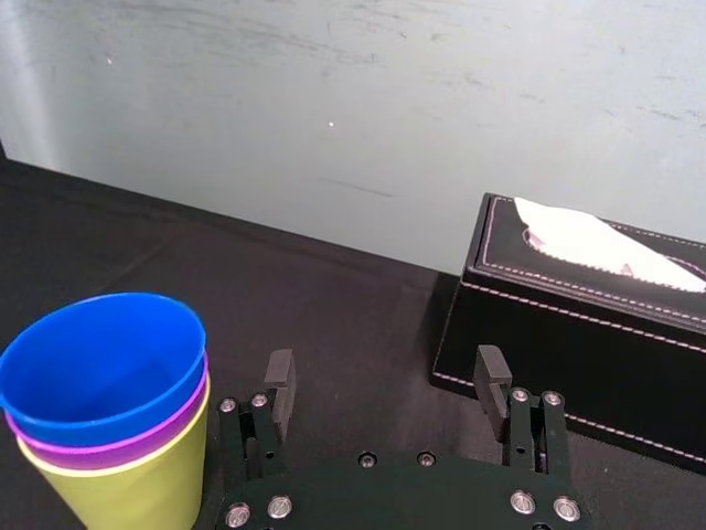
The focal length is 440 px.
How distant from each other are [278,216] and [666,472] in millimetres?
631

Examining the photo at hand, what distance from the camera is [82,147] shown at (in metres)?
0.822

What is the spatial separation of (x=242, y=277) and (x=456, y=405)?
0.201 metres

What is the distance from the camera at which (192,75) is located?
676 mm

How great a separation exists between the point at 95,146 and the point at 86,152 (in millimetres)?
31

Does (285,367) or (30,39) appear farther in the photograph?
(30,39)

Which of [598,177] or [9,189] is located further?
[598,177]

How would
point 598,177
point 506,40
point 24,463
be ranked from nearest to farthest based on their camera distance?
point 24,463 < point 506,40 < point 598,177

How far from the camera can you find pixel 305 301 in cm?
35.1

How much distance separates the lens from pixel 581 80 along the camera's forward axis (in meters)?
0.514

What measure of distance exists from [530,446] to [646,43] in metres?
0.527

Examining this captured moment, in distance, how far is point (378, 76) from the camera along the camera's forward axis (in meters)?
0.587

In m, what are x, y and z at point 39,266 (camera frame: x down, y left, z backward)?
(-0.004, 0.259, -0.350)

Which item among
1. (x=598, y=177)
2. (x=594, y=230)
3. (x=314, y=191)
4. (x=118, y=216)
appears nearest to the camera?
(x=594, y=230)

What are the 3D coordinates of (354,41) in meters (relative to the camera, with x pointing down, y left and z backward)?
(-0.307, 0.004, -0.575)

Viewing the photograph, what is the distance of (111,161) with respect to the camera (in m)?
0.815

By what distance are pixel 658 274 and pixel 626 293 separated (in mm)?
37

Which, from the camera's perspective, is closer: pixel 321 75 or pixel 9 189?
pixel 9 189

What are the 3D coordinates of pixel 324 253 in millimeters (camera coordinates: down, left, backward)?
(-18, 31, -416)

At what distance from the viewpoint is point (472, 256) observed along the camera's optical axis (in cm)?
25.1

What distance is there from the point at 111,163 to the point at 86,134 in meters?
0.067

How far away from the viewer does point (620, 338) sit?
23.0 centimetres

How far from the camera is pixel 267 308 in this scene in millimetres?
339
